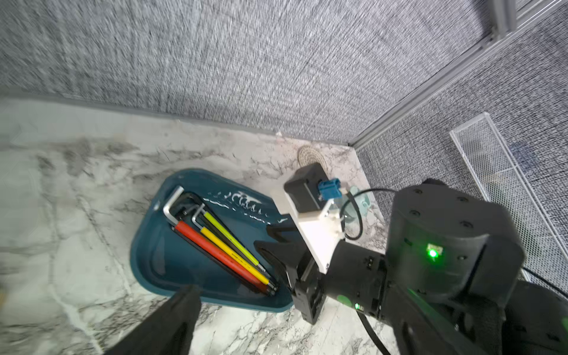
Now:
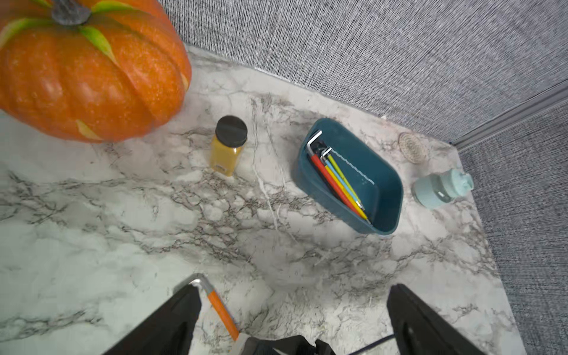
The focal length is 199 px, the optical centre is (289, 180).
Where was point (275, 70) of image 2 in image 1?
[98, 96]
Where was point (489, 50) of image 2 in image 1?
[363, 59]
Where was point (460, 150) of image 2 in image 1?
[357, 149]
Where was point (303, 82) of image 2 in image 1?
[157, 107]
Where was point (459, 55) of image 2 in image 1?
[338, 65]
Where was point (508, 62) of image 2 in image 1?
[380, 70]
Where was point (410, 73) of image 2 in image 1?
[294, 85]
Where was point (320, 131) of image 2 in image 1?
[181, 187]
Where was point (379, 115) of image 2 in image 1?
[273, 132]
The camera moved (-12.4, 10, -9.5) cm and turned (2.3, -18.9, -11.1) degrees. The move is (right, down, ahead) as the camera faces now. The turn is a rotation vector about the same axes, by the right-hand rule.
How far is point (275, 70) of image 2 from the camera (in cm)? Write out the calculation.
Same point in image 1: (98, 96)
Lens distortion: small, but non-square pixels can throw off triangulation
Estimated depth ≈ 50.1 cm
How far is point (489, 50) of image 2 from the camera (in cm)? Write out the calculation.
Same point in image 1: (363, 59)
Lens distortion: small, but non-square pixels can throw off triangulation
Estimated depth ≈ 47.2 cm
